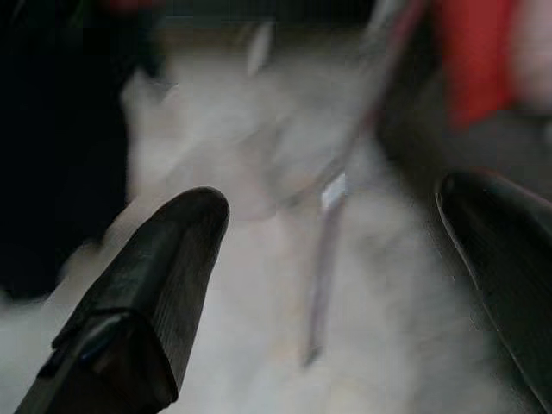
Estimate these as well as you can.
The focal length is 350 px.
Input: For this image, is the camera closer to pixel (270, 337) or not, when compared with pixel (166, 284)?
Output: No.
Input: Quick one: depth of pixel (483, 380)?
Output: 79.4 cm.
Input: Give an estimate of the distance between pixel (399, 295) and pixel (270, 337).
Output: 34.2 cm.
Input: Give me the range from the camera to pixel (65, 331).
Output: 6.2 cm.
